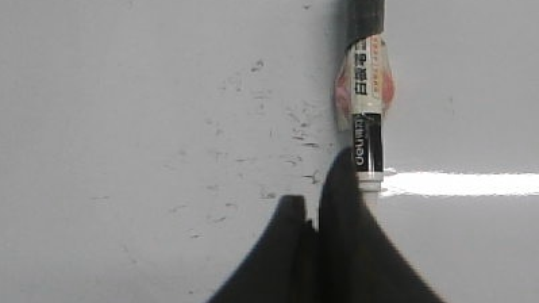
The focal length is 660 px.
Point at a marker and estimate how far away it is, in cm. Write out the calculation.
Position in the image: (364, 85)
Endpoints: (339, 73), (391, 73)
Span in pixels = 391 - 339 = 52 px
Physical span ~ 2.5 cm
Distance from the camera = focal length * physical span / span in pixels = 660 * 2.5 / 52 = 31.7 cm
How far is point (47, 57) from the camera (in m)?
0.349
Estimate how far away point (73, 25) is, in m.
0.352
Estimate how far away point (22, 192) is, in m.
0.336
